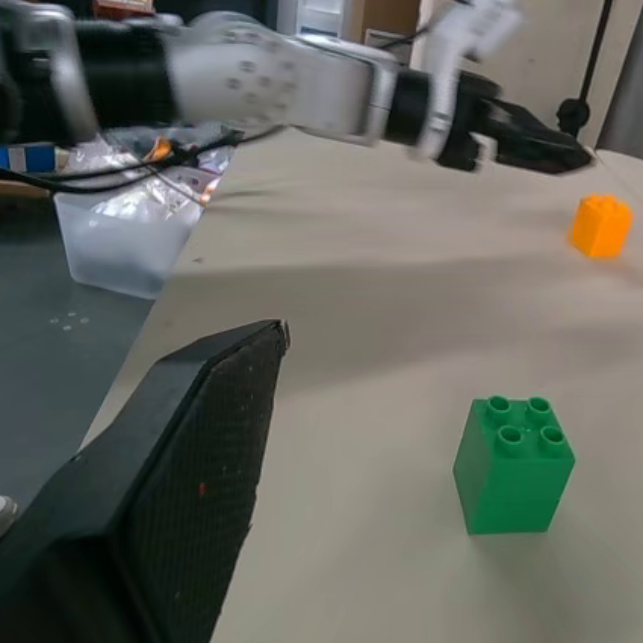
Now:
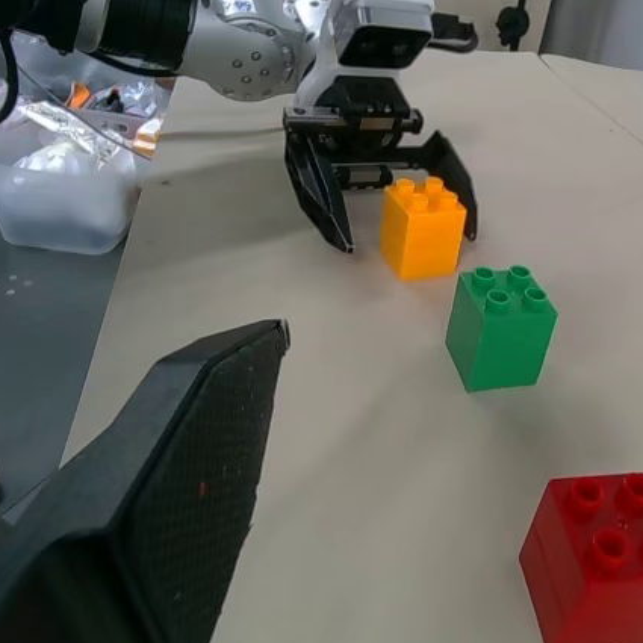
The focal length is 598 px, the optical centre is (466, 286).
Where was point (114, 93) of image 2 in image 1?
[193, 148]
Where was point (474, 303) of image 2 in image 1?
[484, 437]
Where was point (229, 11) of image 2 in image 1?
moved
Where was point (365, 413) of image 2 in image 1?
[351, 549]
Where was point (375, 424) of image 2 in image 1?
[360, 564]
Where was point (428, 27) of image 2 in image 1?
moved
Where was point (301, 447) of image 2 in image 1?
[274, 584]
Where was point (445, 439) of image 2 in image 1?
[434, 591]
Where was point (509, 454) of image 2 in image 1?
[504, 619]
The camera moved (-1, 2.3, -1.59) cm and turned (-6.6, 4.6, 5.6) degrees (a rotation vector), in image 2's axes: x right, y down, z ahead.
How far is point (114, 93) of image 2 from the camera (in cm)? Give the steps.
Same point in image 1: (193, 148)
Lens distortion: small
With the camera's turn undone = (193, 148) rotated by (6.6, -4.6, -5.6) degrees = (106, 98)
Shift in x = 106 - 114 = -8 px, too small to triangulate
Depth: about 158.5 cm
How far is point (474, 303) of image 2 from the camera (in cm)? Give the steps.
Same point in image 1: (484, 437)
Lens distortion: small
With the camera's turn undone = (484, 437) rotated by (6.6, -4.6, -5.6) degrees = (447, 365)
Shift in y = 365 - 303 = 62 px
Pixels from centre = 365 - 286 = 79 px
Depth = (focal length * move down - pixels from centre * move ahead) / shift = (598 * 2.3 - 79 * (-1.59)) / 62 = (1375.4 - (-125.61)) / 62 = 1501.01 / 62 = 24.2 cm
